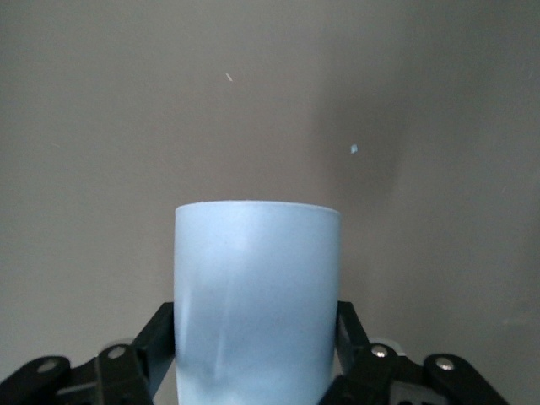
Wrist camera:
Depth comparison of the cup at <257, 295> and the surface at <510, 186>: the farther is the surface at <510, 186>.
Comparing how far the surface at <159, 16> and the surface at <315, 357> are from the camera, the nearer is the surface at <315, 357>.
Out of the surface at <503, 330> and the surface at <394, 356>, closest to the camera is the surface at <394, 356>.
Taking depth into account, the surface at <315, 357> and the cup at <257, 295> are 3 cm apart.
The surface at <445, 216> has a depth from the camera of 36 cm.
